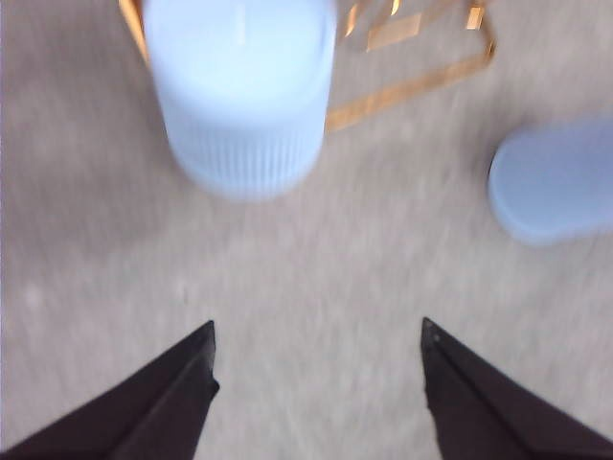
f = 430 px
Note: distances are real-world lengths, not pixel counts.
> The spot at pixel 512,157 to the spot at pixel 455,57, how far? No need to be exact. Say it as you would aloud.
Three inches
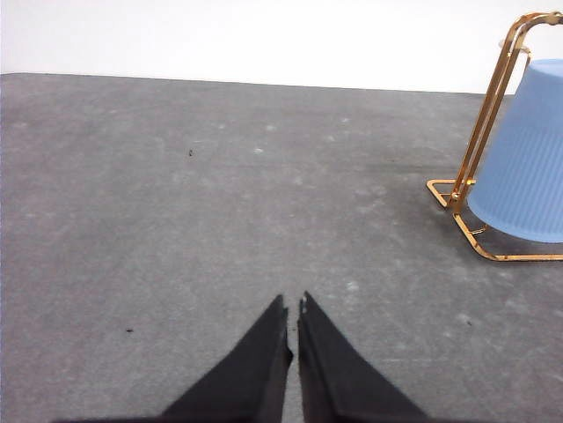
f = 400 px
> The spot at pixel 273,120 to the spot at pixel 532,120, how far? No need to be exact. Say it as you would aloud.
Fourteen inches
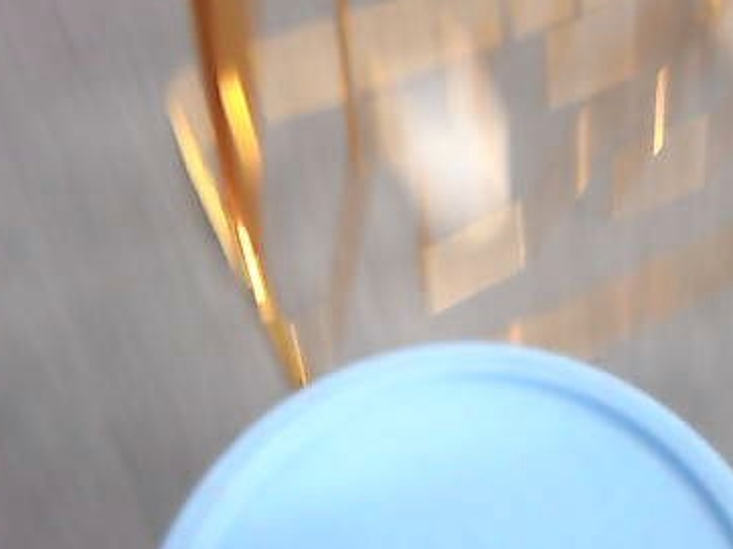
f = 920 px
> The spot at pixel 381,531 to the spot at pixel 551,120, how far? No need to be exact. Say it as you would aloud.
Twelve inches
